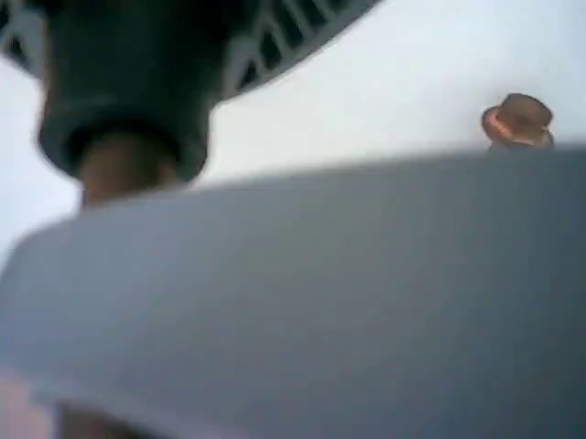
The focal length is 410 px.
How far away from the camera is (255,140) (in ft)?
1.25

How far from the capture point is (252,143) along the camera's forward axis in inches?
15.02

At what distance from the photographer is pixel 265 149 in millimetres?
383

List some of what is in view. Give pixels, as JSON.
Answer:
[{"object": "dark cylindrical sleeve", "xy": [129, 82]}]
